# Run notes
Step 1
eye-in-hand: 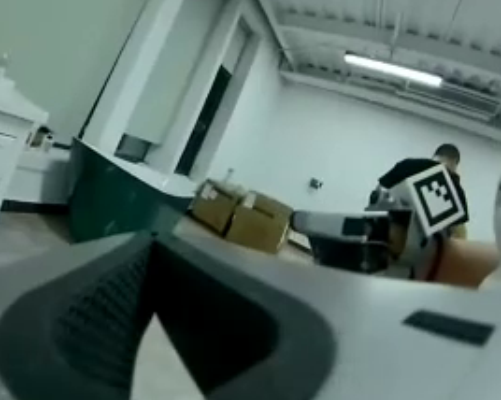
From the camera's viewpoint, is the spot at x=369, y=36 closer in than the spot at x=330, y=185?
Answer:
Yes.
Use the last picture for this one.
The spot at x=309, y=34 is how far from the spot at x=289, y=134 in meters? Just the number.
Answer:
1.6
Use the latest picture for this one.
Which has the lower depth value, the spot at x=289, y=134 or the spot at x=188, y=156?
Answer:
spot at x=188, y=156
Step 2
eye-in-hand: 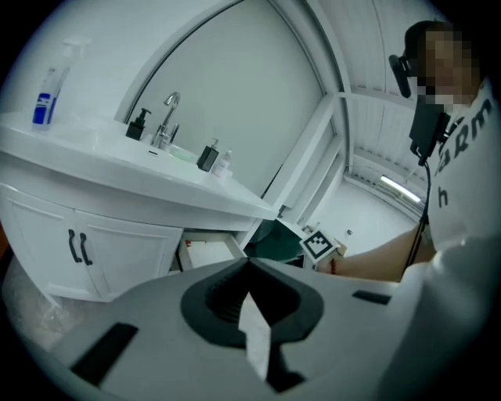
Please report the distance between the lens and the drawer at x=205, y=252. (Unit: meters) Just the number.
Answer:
0.4
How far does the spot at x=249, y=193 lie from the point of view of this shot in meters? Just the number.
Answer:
0.6
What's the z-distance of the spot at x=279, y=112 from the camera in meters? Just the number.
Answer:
1.0
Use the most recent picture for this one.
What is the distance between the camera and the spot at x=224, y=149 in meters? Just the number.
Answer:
0.9
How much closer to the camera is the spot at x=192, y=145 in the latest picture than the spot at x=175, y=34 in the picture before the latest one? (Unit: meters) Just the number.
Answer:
1.4
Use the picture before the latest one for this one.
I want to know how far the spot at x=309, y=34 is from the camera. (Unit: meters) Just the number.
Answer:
3.3
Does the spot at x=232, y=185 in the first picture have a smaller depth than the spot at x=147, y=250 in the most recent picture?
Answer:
No.
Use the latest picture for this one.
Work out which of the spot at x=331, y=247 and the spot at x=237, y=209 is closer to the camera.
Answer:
spot at x=331, y=247
